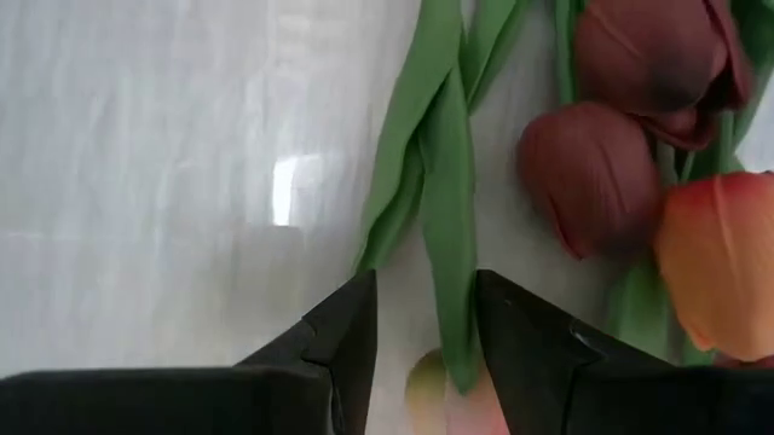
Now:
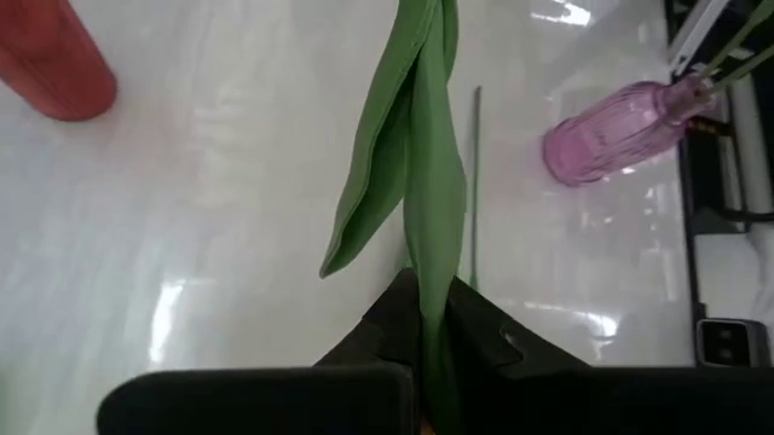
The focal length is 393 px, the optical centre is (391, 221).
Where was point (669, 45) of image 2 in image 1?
out of view
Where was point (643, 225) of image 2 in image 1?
out of view
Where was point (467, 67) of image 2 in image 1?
out of view
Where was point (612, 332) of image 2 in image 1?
out of view
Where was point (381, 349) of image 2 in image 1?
on the gripper
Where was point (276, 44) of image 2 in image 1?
out of view
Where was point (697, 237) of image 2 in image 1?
out of view
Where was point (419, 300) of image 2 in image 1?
on the gripper
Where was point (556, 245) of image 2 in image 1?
out of view
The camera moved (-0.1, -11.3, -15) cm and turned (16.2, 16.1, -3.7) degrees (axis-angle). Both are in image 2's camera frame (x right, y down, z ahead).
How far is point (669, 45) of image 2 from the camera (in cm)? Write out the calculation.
Match in image 1: out of view, so can't triangulate
Depth by eye ≈ 46.7 cm
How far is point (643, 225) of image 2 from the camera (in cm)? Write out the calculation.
Match in image 1: out of view, so can't triangulate
Depth by eye ≈ 39.8 cm
